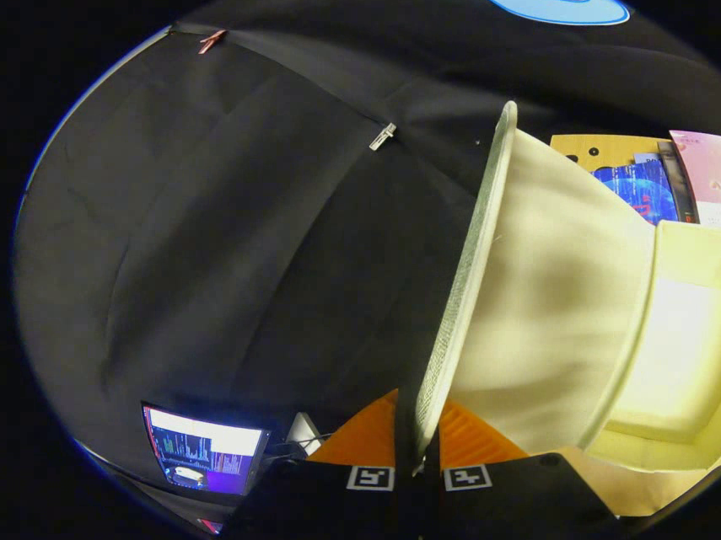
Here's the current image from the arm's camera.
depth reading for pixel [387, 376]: 83.2 cm.
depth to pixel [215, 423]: 52.3 cm.
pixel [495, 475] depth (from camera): 5.1 cm.
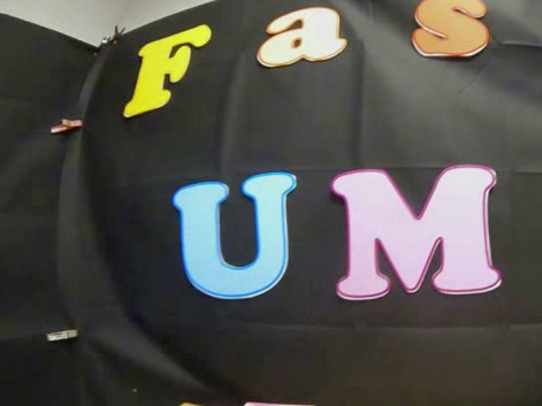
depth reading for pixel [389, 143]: 80.9 cm.
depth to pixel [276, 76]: 95.3 cm.
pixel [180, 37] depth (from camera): 114.0 cm.
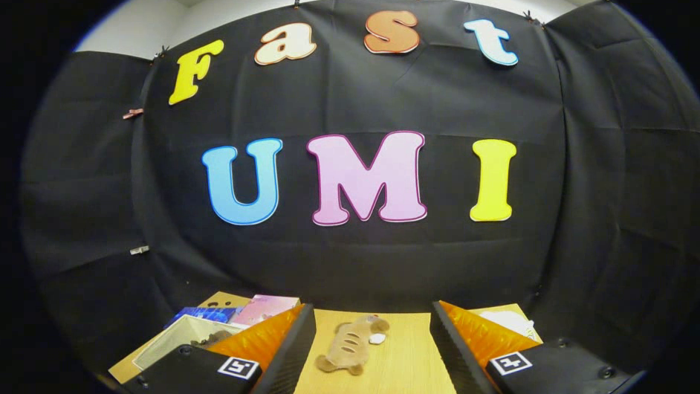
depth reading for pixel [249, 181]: 80.0 cm.
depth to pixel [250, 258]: 84.8 cm.
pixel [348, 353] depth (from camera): 45.6 cm.
